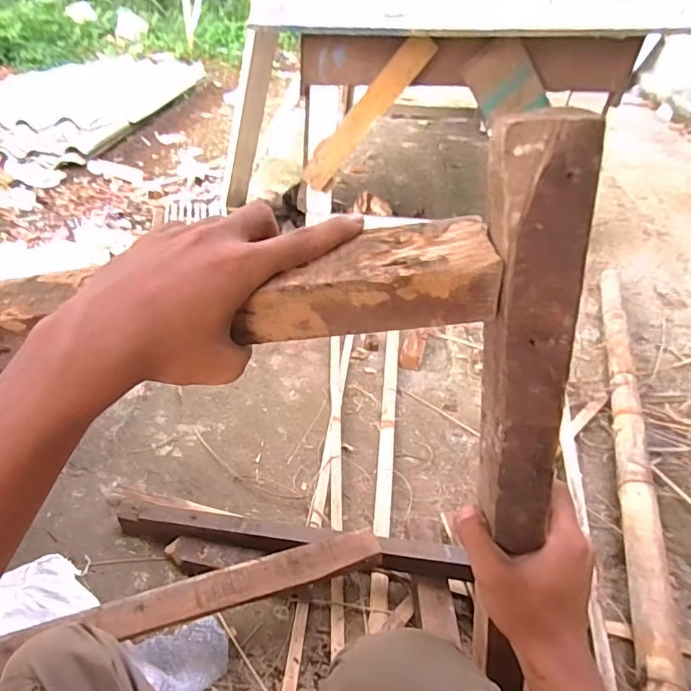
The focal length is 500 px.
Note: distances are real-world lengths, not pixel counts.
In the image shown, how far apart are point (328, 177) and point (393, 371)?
36.65 inches

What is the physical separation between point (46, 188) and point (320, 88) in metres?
1.40

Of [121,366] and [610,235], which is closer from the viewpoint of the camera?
[121,366]

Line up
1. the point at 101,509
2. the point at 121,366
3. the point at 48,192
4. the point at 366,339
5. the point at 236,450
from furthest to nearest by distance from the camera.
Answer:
the point at 48,192
the point at 366,339
the point at 236,450
the point at 101,509
the point at 121,366

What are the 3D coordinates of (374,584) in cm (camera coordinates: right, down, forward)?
(5.1, 46.0, 92.6)

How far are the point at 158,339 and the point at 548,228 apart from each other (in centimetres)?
19.6

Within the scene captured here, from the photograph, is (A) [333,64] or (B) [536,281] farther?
(A) [333,64]

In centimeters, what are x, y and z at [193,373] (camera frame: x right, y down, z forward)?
(-8.4, 1.6, 26.4)

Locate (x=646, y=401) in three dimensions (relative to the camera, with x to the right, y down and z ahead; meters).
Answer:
(0.761, 0.166, 1.460)

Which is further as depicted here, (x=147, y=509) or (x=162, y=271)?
(x=147, y=509)

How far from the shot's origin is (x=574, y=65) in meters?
1.81

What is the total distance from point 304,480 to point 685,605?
29.63 inches

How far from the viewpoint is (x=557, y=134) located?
260 millimetres

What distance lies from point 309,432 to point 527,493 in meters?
0.94

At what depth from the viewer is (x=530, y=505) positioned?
1.151 feet

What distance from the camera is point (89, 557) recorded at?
89.2 cm

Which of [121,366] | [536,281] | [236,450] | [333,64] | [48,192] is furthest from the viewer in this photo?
[48,192]

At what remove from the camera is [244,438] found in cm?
121.4

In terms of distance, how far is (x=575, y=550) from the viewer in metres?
0.36

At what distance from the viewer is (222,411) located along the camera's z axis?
128.8cm

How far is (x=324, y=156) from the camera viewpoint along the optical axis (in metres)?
2.00

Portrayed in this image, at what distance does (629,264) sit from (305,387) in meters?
1.42

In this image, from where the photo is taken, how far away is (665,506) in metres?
1.17
